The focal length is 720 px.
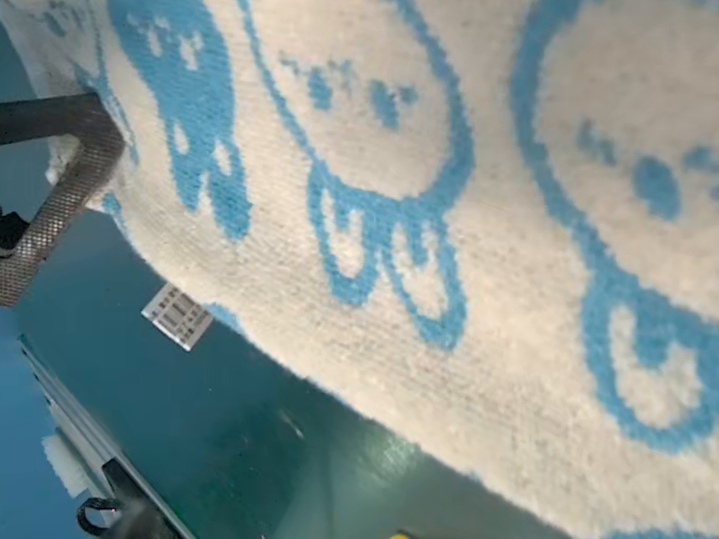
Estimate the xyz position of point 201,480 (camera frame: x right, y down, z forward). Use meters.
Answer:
(-0.074, 0.094, 0.389)

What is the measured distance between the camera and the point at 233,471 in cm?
32.9

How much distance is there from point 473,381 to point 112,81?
4.58 inches

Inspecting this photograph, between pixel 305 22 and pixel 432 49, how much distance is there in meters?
0.03

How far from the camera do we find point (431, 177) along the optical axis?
0.11 m

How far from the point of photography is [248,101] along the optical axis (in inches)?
5.41

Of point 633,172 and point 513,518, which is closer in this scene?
point 633,172

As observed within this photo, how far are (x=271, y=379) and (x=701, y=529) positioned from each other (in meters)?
0.15

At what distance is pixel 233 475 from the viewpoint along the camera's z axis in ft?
1.09

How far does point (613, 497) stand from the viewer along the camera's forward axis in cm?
11.8

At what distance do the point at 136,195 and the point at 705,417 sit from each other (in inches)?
6.50

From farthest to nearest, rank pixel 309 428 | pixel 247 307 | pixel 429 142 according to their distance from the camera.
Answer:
pixel 309 428 > pixel 247 307 > pixel 429 142

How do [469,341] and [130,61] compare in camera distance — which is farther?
[130,61]

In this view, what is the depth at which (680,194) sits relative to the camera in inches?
3.16

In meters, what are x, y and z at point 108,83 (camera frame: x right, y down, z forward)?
(-0.063, -0.046, 0.189)

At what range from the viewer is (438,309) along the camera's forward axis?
127 mm

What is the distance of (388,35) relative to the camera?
0.10 metres

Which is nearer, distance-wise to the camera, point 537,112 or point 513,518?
point 537,112

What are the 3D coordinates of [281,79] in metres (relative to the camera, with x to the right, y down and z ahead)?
(-0.013, -0.032, 0.126)

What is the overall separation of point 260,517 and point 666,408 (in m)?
0.26

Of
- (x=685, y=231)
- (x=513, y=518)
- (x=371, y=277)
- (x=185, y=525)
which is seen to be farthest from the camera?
(x=185, y=525)

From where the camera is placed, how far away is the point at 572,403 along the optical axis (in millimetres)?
112
